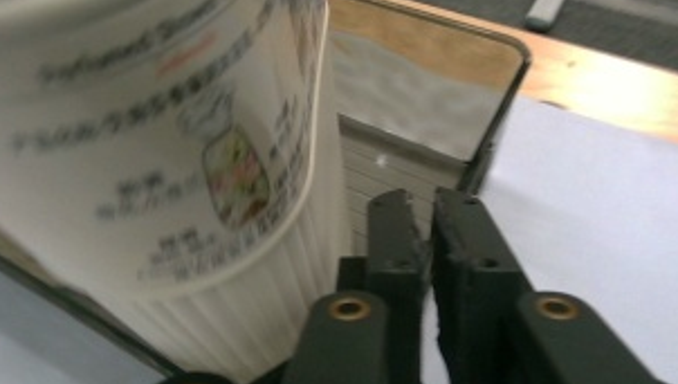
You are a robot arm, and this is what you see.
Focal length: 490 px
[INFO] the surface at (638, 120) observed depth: 27 cm
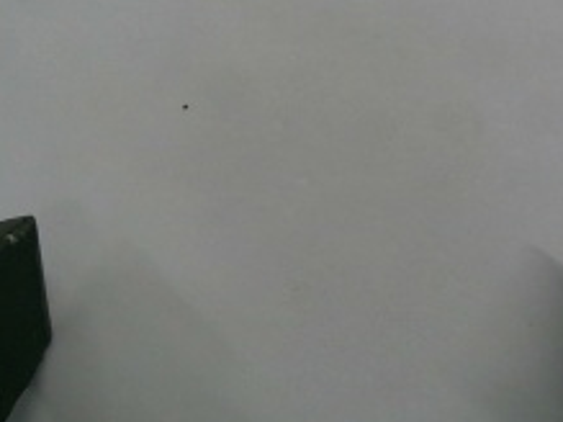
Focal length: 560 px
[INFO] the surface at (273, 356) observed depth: 10 cm
